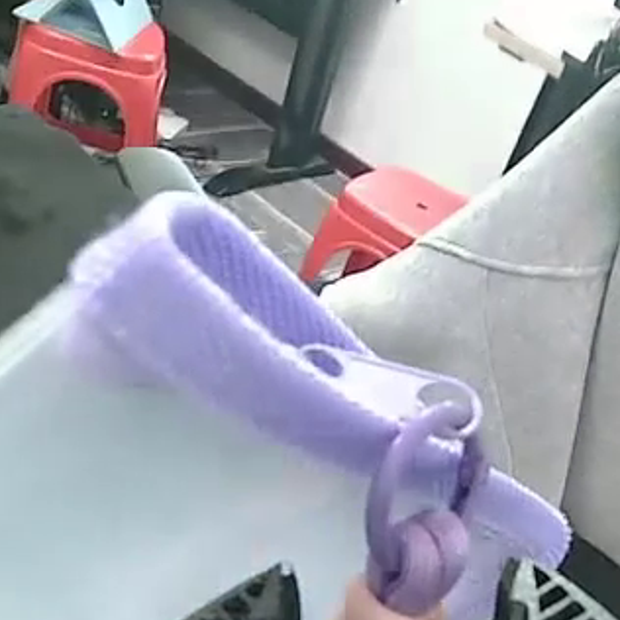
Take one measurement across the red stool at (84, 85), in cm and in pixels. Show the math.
True span ≈ 25.9 cm
Edge pixels: (10, 85), (161, 87)
Apparent span = √((161 - 10)² + (87 - 85)²) = 151 px
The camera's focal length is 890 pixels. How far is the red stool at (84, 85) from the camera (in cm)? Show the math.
Depth = focal length · true span / apparent span = 890 · 25.9 / 151 = 152.7 cm
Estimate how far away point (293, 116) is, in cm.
241.5
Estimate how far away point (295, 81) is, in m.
2.370
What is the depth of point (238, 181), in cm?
224.6
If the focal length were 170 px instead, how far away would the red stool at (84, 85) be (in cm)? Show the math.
Depth = focal length · true span / apparent span = 170 · 25.9 / 151 = 29.2 cm
